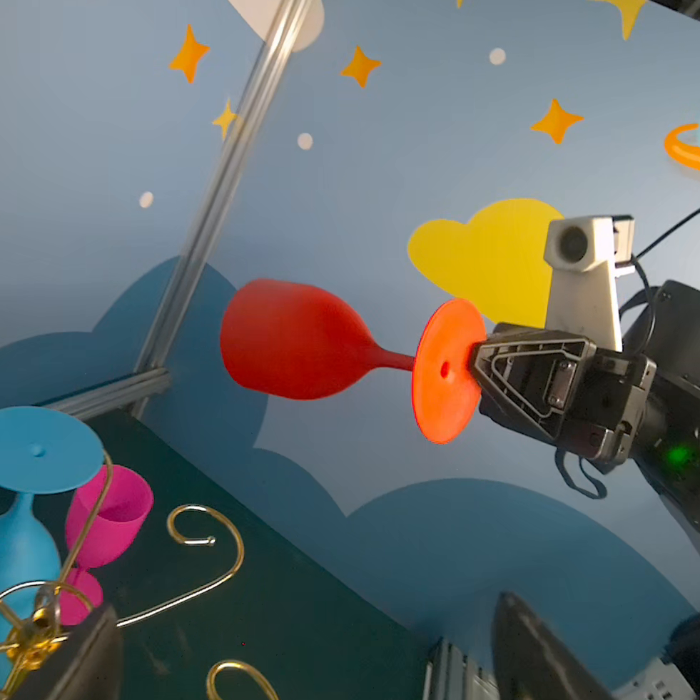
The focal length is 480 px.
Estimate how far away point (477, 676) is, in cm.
81.3
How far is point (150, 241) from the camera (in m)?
0.776
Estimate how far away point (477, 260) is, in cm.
74.1
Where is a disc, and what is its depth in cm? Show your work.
Position in the image: (444, 389)
Edges: (440, 443), (454, 299)
Span in the image = sqrt((454 - 440)**2 + (443 - 299)**2) = 145 px
True span ~ 7.4 cm
Depth = focal length * true span / span in the image = 480 * 7.4 / 145 = 24.5 cm
